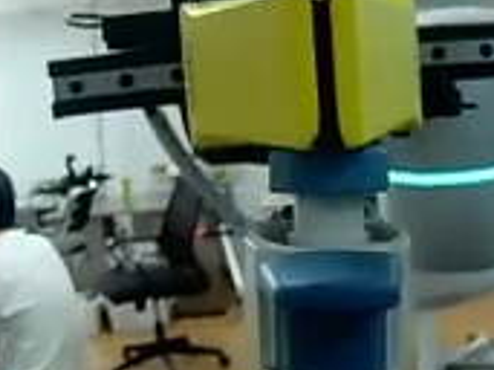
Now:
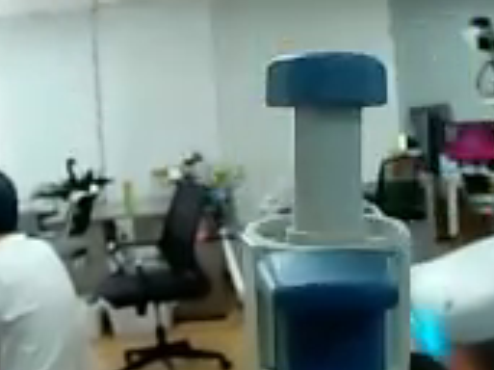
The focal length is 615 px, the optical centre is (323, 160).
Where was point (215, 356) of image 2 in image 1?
[214, 353]
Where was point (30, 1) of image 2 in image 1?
out of view
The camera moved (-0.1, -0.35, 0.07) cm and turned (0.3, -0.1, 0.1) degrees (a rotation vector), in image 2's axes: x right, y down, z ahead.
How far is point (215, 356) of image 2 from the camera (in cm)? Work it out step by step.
Same point in image 1: (214, 353)
Lens distortion: too large to triangulate
Depth ≈ 308.2 cm
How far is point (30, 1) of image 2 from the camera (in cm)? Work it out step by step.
Same point in image 1: out of view, so can't triangulate
Depth ≈ 472.4 cm
